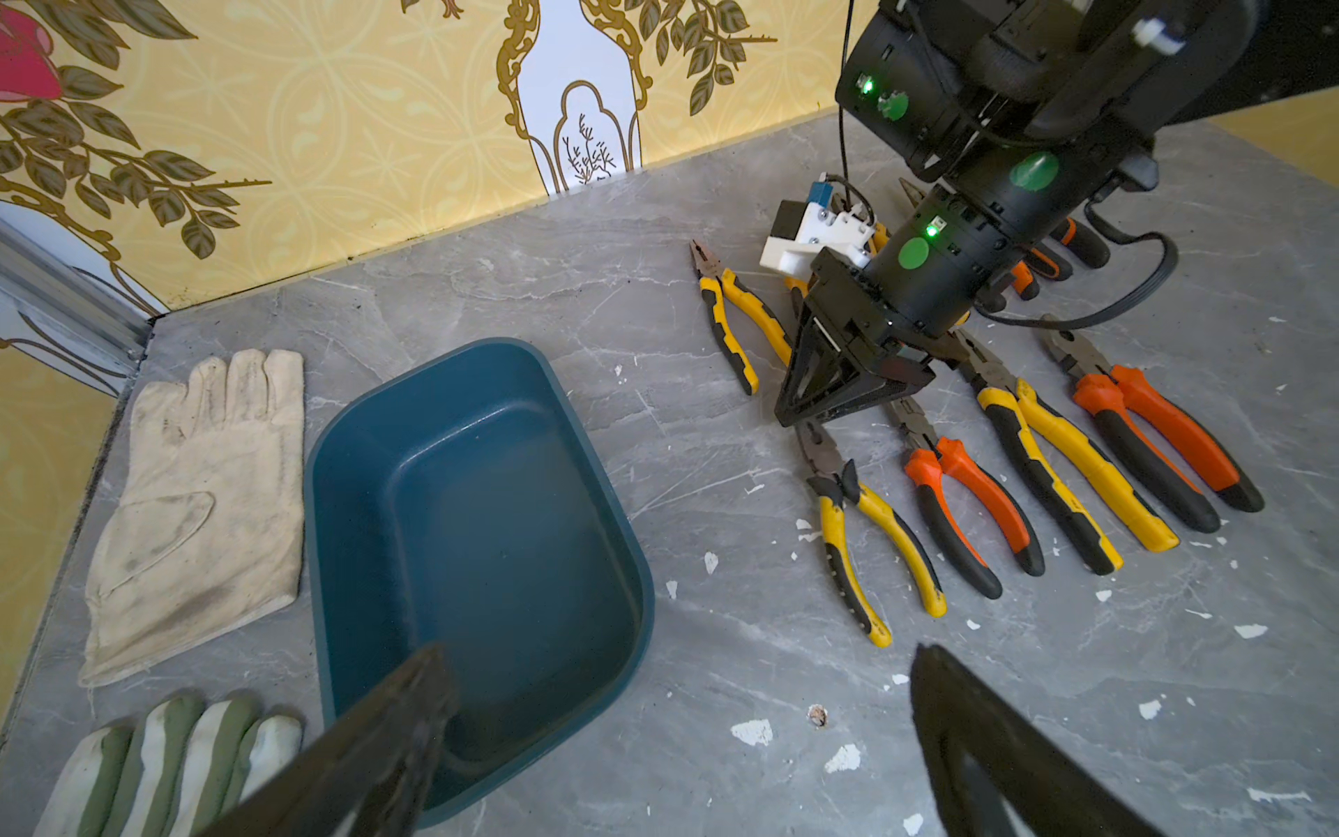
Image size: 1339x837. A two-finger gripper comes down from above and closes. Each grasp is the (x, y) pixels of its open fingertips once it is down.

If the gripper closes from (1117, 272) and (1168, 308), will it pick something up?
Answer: Yes

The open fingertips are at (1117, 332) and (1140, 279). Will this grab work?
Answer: No

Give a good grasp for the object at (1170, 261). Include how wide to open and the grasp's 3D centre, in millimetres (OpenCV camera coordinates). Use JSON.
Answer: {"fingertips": [[1093, 308], [1126, 337]], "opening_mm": 31, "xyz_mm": [338, -60, 362]}

